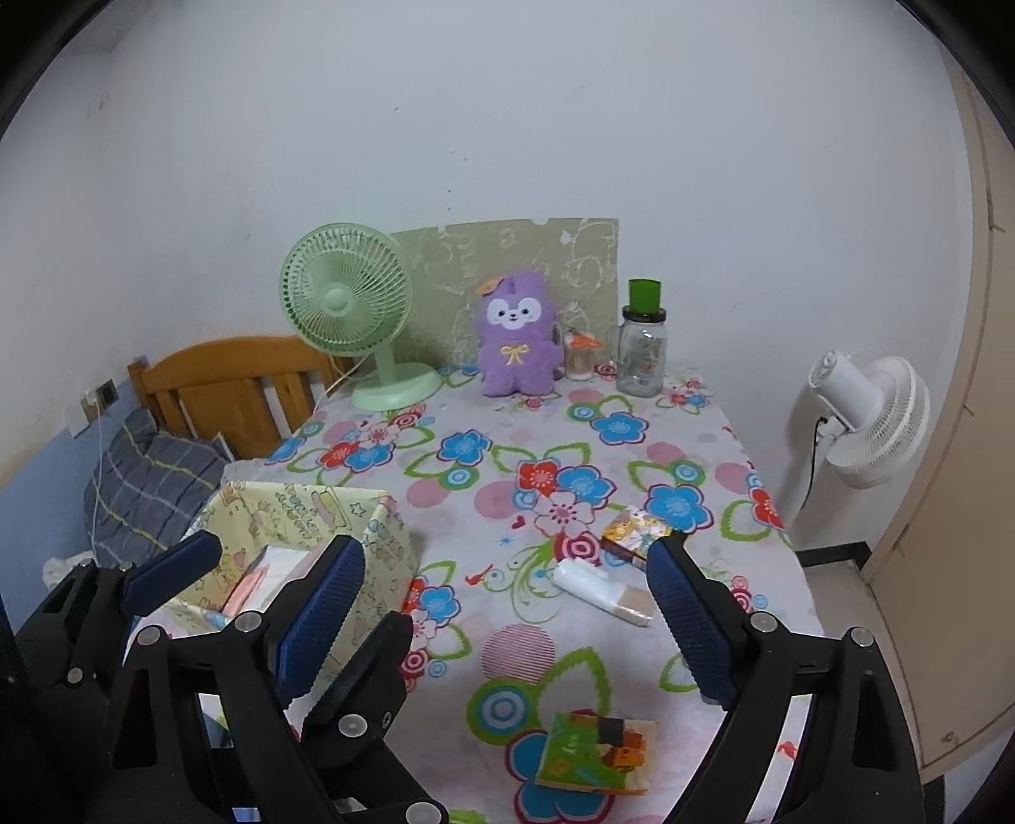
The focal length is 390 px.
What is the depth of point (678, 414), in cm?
56.4
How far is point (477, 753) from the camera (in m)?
0.206
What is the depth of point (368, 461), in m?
0.529
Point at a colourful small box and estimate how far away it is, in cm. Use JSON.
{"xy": [635, 530], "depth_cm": 34.6}
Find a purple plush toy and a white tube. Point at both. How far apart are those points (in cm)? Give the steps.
Purple plush toy: pixel (517, 343), depth ≈ 62.6 cm
White tube: pixel (600, 593), depth ≈ 30.3 cm
Gap in the image plane ≈ 28.9 cm
Depth gap = 62.6 − 30.3 = 32.3 cm
Straight-line distance = √(gap in the image plane² + depth gap²) = √(28.9² + 32.3²) = 43.3 cm
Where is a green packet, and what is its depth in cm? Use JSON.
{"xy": [594, 755], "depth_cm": 17.9}
